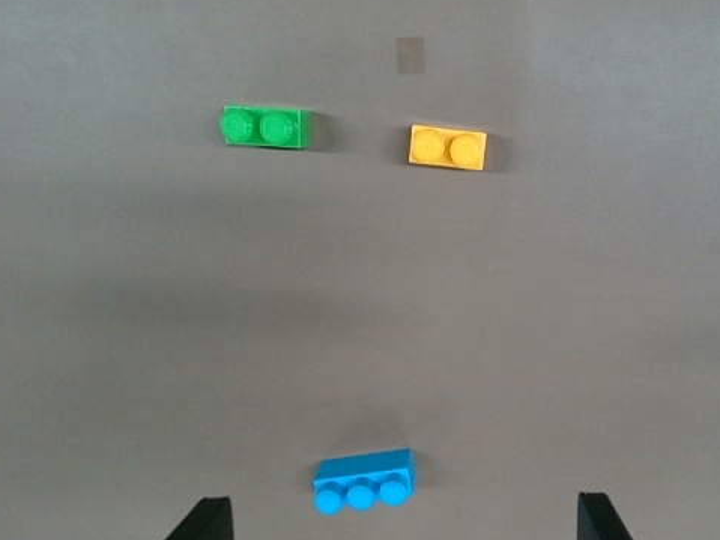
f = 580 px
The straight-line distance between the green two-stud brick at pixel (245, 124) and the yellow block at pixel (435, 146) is 0.154 metres.
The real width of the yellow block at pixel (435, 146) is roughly 0.031 metres.
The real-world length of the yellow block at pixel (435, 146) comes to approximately 0.060 metres.
